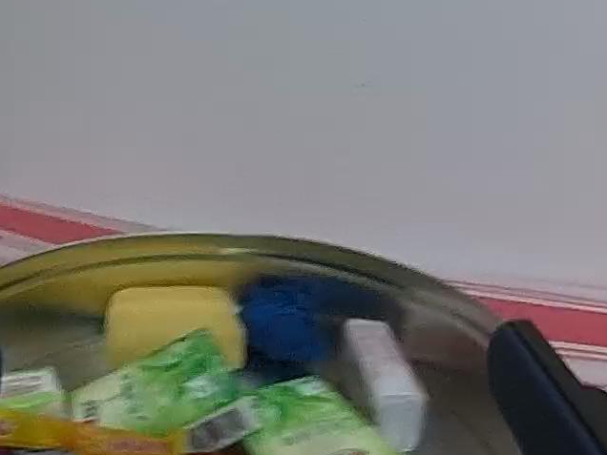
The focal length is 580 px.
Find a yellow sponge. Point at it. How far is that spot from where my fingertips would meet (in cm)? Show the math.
Where the fingertips would meet: at (248, 312), depth: about 13.1 cm
Yellow sponge: at (144, 317), depth: about 32.7 cm
Ahead = object depth - fingertip depth = 32.7 - 13.1 = 19.6 cm
Right of the fingertips: about -6.0 cm
Down from the fingertips: about 5.6 cm
Total distance = sqrt(ahead^2 + right^2 + down^2) = sqrt(19.6^2 + (-6.0)^2 + 5.6^2) = 21.2 cm
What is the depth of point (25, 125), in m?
0.558
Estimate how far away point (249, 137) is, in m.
0.485
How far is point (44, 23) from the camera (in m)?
0.519
